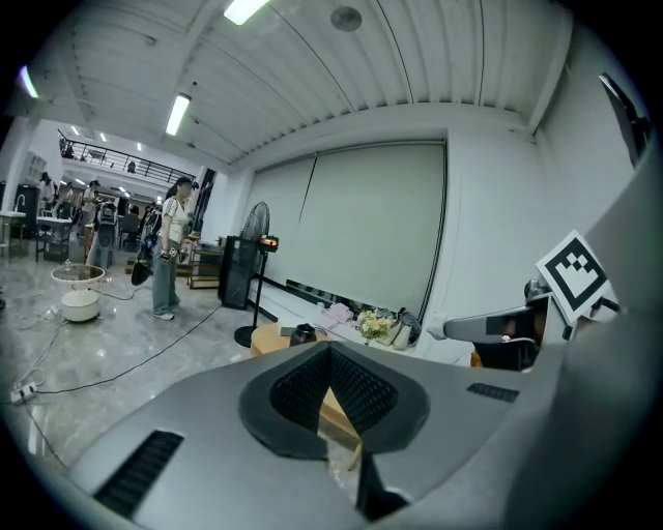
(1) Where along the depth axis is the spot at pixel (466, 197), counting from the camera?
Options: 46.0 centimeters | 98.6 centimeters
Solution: 98.6 centimeters
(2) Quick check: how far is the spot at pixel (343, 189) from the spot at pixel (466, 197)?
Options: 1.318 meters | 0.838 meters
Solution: 1.318 meters
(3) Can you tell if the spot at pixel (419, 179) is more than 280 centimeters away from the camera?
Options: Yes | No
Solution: No
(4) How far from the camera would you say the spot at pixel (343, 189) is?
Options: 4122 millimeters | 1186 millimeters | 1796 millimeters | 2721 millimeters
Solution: 1796 millimeters
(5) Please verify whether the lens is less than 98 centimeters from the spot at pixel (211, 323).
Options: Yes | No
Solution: No
